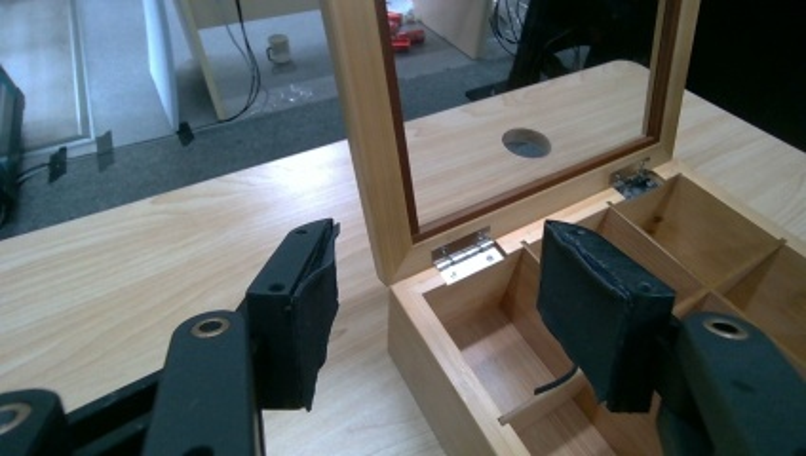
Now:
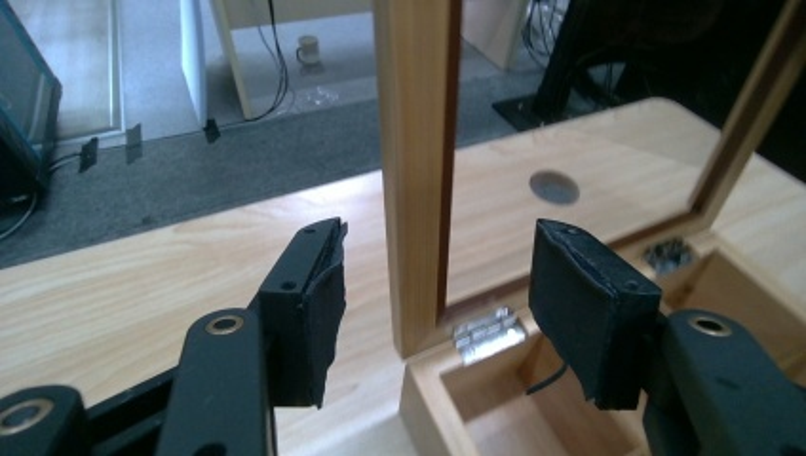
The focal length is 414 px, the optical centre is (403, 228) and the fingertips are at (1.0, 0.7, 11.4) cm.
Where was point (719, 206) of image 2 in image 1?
[677, 133]
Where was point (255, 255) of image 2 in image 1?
[236, 220]
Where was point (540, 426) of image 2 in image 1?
[525, 351]
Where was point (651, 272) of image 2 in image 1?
[620, 198]
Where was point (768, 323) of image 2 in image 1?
[733, 238]
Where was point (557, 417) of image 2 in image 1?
[540, 339]
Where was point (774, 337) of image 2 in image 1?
[739, 250]
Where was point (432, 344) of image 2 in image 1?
[414, 272]
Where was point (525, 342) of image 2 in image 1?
[504, 263]
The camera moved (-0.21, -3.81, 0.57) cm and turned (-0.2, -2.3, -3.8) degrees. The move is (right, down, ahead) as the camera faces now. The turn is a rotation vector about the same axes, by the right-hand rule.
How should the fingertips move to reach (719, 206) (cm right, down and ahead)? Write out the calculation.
Same point in image 1: (677, 133)
Lens distortion: small
Corrected for the turn = (677, 133) rotated by (0.2, 2.3, 3.8) degrees = (708, 148)
Parallax in y = 148 − 206 = -58 px
Pixels from centre = 148 − 228 = -80 px
Depth = (focal length × move down − pixels from centre × move ahead) ÷ parallax = (414 × (-3.81) − (-80) × 0.57) ÷ (-58) = (-1577.34 − (-45.6)) ÷ (-58) = -1531.74 ÷ (-58) = 26.4 cm
Right of the camera ≈ 20.4 cm
Down from the camera ≈ -1.4 cm
Offset = (right, down, depth) − fingertips = (20.4, -1.4, 26.4) − (1.0, 0.7, 11.4) = (19.4, -2.1, 15.0) cm
Between the fingers? no
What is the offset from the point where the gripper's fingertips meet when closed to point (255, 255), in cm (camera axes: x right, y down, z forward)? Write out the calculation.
Same point in image 1: (236, 220)
Lens distortion: small
Corrected for the turn = (236, 220) rotated by (0.2, 2.3, 3.8) degrees = (256, 208)
Parallax in y = 208 − 255 = -47 px
Pixels from centre = 208 − 228 = -20 px
Depth = (focal length × move down − pixels from centre × move ahead) ÷ parallax = (414 × (-3.81) − (-20) × 0.57) ÷ (-47) = (-1577.34 − (-11.4)) ÷ (-47) = -1565.94 ÷ (-47) = 33.3 cm
Right of the camera = (x − centre x) × depth ÷ focal length = (255 − 403) × 33.3 ÷ 414 = -11.9 cm
Down from the camera = (y − centre y) × depth ÷ focal length = (255 − 228) × 33.3 ÷ 414 = 2.2 cm
Offset = (right, down, depth) − fingertips = (-11.9, 2.2, 33.3) − (1.0, 0.7, 11.4) = (-12.9, 1.5, 21.9) cm
Between the fingers? no
